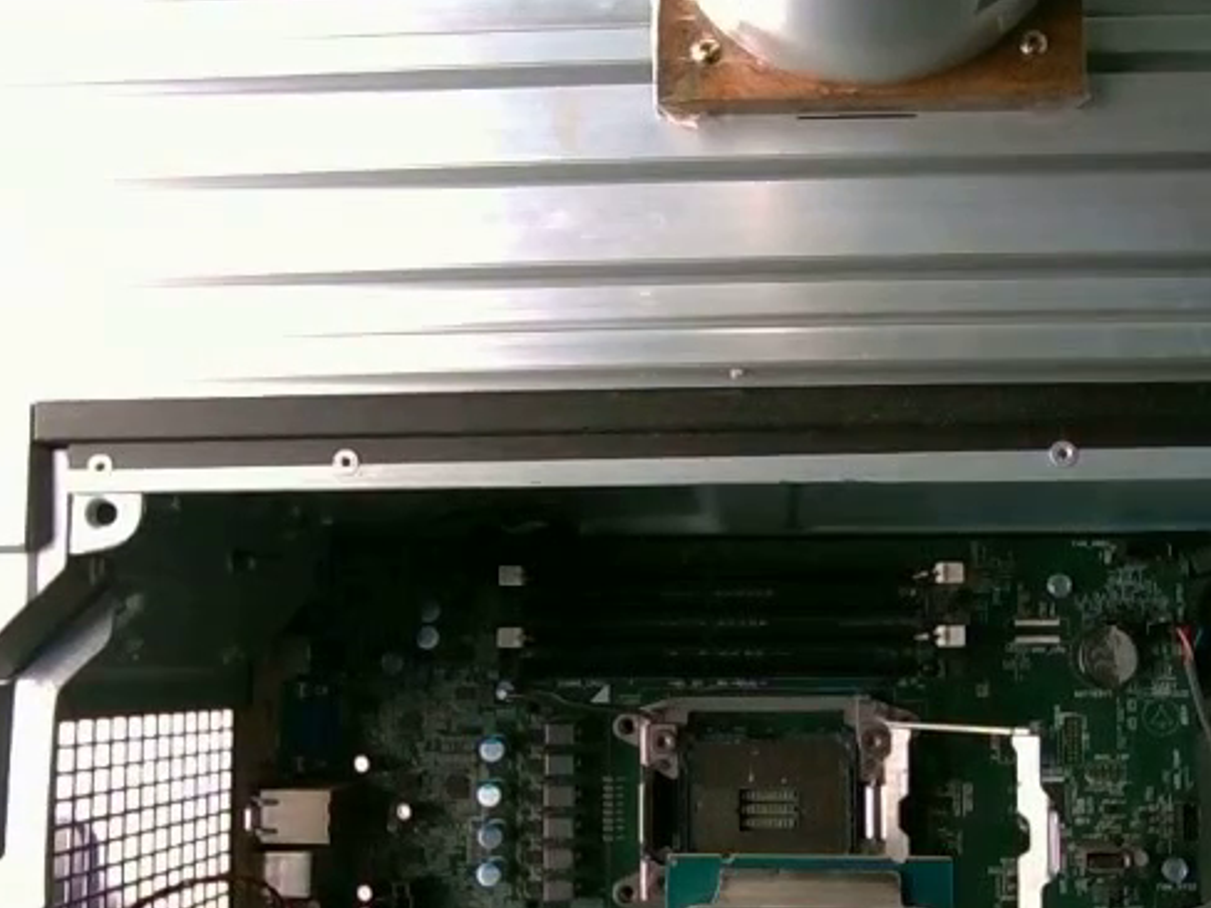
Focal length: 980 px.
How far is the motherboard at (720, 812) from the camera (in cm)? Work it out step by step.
Physical size ≈ 28.3 cm
Edges: (333, 810), (1196, 815)
Size in pixels = √((1196 − 333)² + (815 − 810)²) = 863 px
Distance from the camera = focal length × physical size / size in pixels = 980 × 28.3 / 863 = 32.1 cm
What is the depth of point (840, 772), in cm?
32.7
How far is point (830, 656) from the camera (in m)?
0.330
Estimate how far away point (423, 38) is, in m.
0.373
